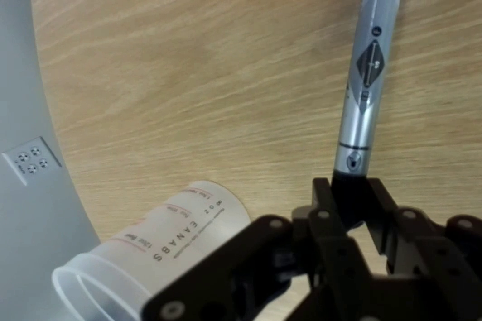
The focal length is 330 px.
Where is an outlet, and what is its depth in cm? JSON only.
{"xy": [30, 157], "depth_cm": 108.8}
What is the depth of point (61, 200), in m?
1.158
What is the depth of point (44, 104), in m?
1.128
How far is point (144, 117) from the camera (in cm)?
26.6
